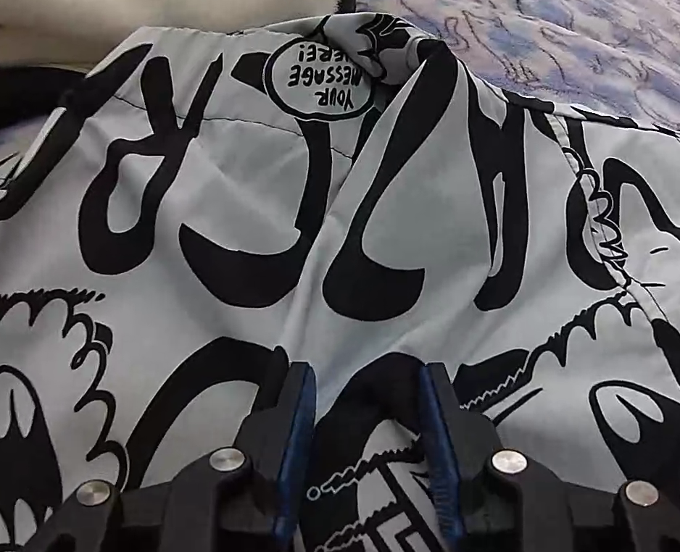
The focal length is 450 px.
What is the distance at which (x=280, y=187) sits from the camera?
14.8 centimetres

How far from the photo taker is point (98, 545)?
56mm

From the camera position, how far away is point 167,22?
0.626ft

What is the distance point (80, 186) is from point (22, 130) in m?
0.137

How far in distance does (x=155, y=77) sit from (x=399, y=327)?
136 mm

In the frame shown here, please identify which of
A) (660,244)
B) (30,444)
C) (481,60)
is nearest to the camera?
(30,444)

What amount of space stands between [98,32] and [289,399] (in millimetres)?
216

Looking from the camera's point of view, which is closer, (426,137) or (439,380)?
(439,380)

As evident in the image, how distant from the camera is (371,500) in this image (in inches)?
3.67

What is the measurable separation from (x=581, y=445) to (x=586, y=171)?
114 millimetres

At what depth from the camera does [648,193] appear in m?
0.154

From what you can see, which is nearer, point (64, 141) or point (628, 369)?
point (628, 369)

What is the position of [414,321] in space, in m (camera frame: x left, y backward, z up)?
(-0.021, -0.125, -0.013)

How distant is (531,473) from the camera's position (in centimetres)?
7.2

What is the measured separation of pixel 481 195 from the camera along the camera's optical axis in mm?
139

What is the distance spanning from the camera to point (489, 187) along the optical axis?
14.4cm

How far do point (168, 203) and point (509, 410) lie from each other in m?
0.119

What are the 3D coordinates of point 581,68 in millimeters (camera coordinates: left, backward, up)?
(-194, -296, 168)

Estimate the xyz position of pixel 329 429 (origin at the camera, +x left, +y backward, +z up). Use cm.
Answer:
(0.3, -10.7, -3.8)

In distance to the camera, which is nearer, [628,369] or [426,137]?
[628,369]

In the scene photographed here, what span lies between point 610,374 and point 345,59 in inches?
5.90

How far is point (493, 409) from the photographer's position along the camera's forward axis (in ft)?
0.367

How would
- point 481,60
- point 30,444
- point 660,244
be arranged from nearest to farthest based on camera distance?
point 30,444 < point 660,244 < point 481,60
